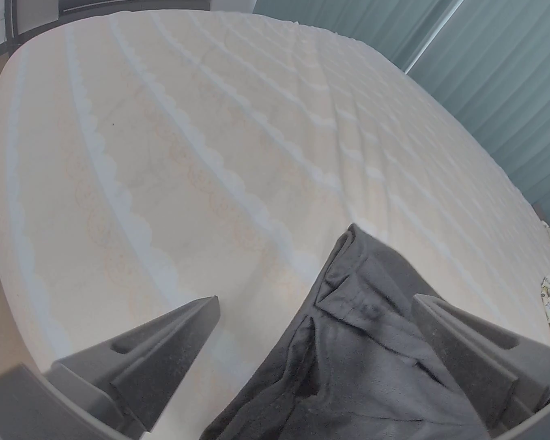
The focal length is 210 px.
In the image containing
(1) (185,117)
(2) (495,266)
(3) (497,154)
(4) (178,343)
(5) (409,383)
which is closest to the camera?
(4) (178,343)

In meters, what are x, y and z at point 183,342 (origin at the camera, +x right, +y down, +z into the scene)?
(-0.036, 0.047, 0.074)

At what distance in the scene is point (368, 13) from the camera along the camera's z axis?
961 mm

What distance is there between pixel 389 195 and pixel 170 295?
23.6 cm

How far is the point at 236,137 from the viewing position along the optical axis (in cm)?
18.9

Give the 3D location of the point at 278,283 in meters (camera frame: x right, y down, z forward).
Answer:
(0.001, 0.042, 0.139)

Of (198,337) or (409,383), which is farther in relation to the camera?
(409,383)

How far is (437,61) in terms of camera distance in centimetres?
86.2

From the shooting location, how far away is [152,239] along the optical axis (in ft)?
0.413

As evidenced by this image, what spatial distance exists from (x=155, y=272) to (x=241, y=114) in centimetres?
17.1

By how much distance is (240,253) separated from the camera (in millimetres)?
141

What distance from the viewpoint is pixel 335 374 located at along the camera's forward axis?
0.349ft

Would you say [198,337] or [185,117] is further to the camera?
[185,117]

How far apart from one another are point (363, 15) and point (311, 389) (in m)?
1.872

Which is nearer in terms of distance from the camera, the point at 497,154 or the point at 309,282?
the point at 309,282

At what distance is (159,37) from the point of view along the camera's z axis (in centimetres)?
24.3

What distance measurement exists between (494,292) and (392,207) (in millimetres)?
238

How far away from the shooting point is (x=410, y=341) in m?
0.113

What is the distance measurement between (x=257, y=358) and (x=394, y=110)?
0.519 meters

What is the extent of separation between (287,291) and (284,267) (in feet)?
0.055

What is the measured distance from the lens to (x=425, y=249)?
20.0cm

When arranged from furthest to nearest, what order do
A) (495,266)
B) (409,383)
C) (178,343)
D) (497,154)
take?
(497,154), (495,266), (409,383), (178,343)

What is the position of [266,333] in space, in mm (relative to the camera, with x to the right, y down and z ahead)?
(-7, 69, 121)
